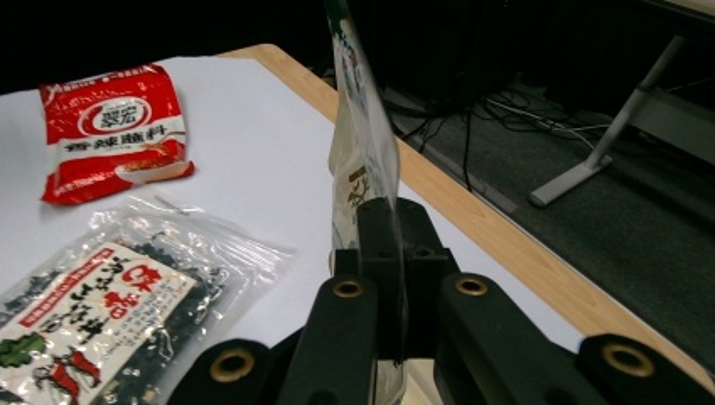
[INFO] the surface at (611,260)/the surface at (510,375) closer to camera: surface at (510,375)
[INFO] farther object (the surface at (267,122) | the surface at (306,286)): surface at (267,122)
[INFO] the surface at (668,102) distance from viewpoint (cm): 126.1
[INFO] foreground pick, the surface at (177,345) vs the surface at (619,149): surface at (177,345)
[INFO] the surface at (668,102) / the surface at (619,149) distance (cm): 47.5
